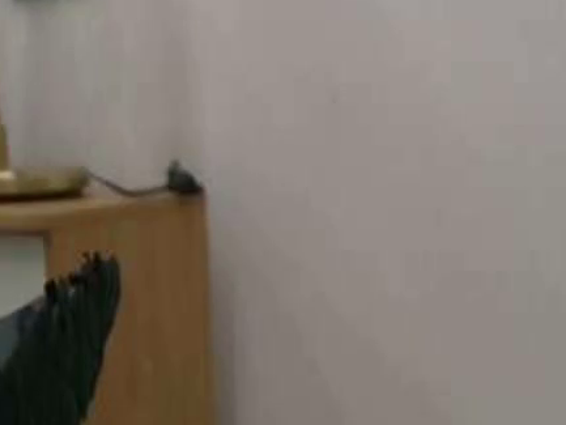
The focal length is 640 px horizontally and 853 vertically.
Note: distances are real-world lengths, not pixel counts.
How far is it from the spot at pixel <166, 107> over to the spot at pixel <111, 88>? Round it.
11 cm.
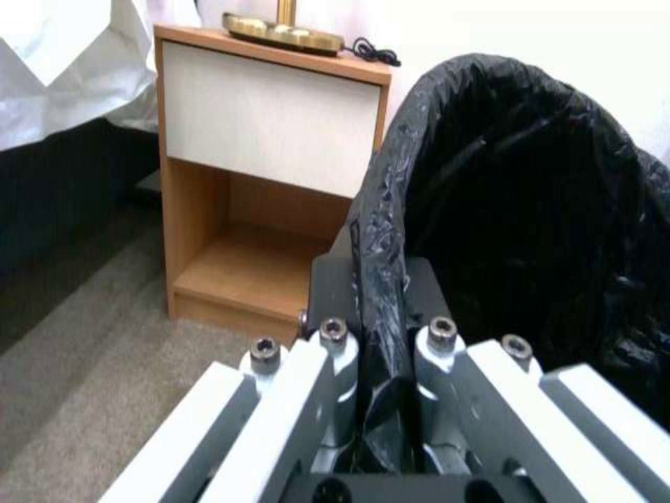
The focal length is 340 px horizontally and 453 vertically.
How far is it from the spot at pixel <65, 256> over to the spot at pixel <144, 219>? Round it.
23 cm.
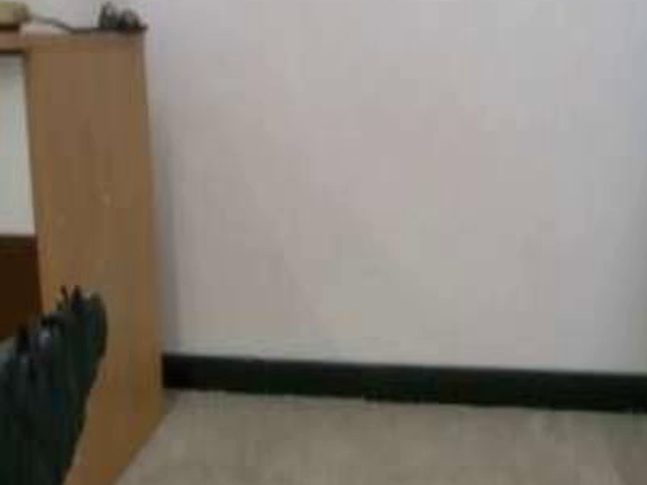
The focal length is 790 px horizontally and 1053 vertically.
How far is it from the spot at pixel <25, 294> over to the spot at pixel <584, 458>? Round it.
87 cm.
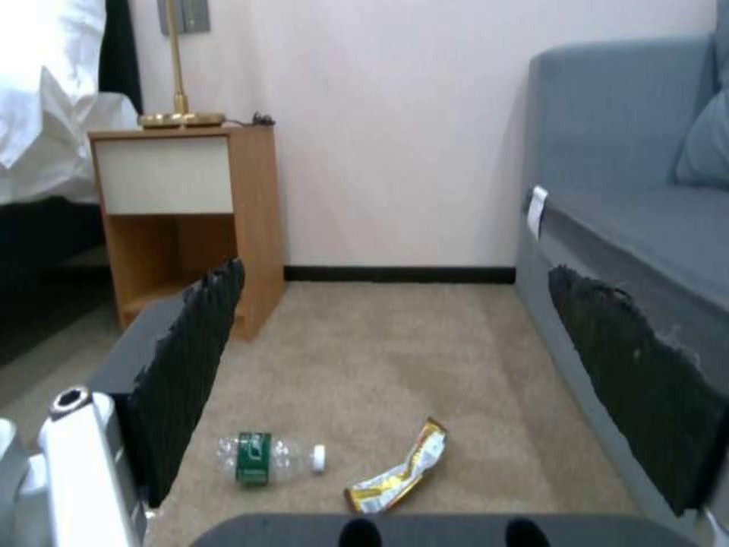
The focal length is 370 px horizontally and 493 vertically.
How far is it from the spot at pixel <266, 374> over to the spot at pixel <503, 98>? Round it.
98 cm.
